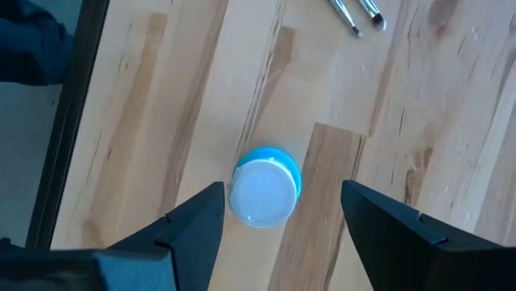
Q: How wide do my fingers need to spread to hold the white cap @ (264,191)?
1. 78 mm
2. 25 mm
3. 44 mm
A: 2. 25 mm
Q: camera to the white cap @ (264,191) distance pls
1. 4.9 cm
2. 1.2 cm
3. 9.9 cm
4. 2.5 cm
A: 3. 9.9 cm
